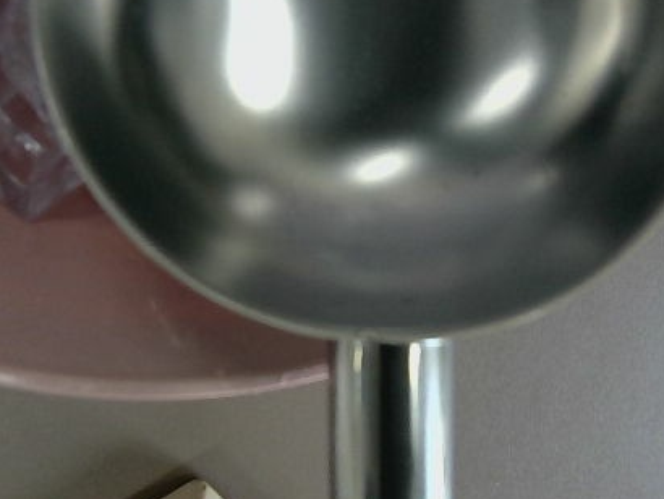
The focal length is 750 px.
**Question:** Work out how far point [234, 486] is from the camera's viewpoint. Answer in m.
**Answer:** Roughly 0.258 metres.

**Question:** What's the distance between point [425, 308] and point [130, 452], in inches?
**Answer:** I'd say 6.8 inches.

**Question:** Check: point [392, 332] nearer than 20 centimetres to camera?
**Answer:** yes

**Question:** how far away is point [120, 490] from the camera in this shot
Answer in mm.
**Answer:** 254 millimetres, roughly.

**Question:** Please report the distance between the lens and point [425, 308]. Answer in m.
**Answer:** The depth is 0.106 metres.

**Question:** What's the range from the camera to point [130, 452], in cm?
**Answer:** I'd say 24.8 centimetres.

